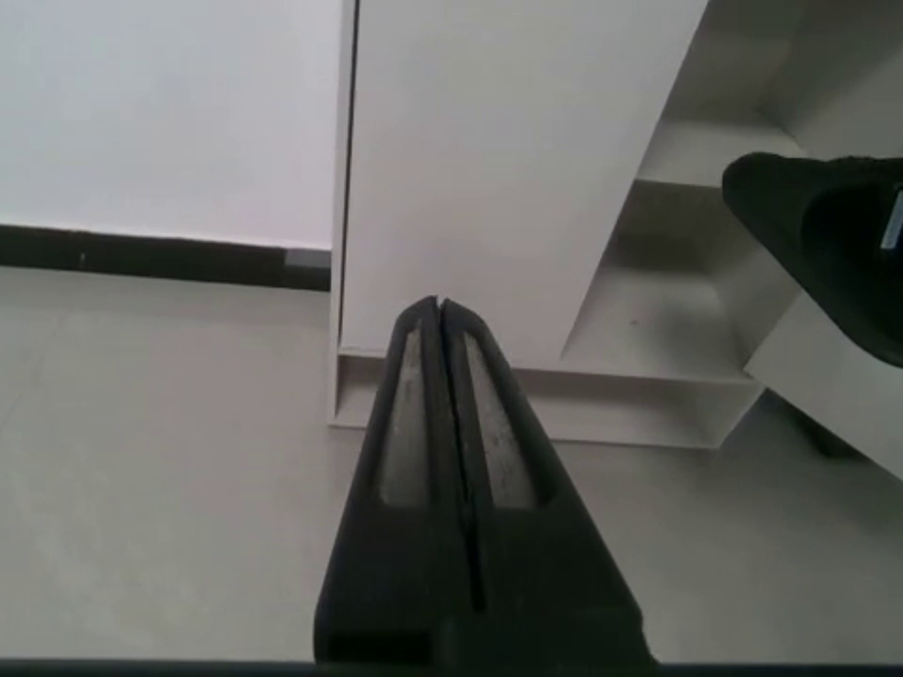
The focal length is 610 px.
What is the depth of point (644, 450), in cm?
68.2
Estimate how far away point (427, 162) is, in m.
0.43
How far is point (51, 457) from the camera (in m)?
0.58
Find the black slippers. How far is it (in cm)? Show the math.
Pixel: (862, 245)
Edge pixels: (854, 342), (860, 158)
Apparent size = sqrt((860 - 854)**2 + (342 - 158)**2) = 184 px
Physical size ~ 9.1 cm
Distance = focal length * physical size / apparent size = 610 * 9.1 / 184 = 30.2 cm
